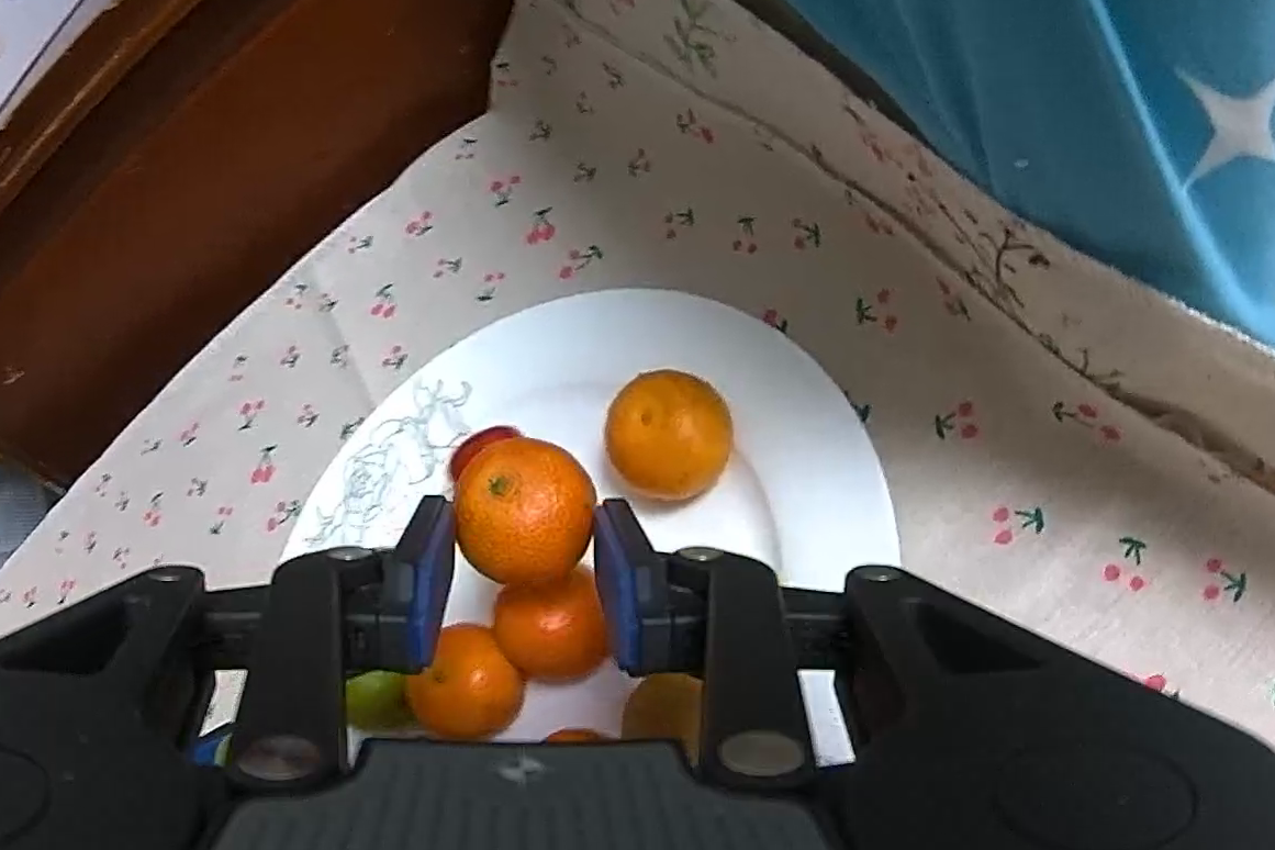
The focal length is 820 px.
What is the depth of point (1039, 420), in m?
0.164
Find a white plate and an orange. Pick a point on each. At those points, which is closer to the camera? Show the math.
White plate: pixel (802, 500), depth ≈ 18.9 cm
Orange: pixel (527, 500), depth ≈ 14.4 cm
Comparison: 14.4 < 18.9
Closer: orange
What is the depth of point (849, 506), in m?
0.178
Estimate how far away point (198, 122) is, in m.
0.354
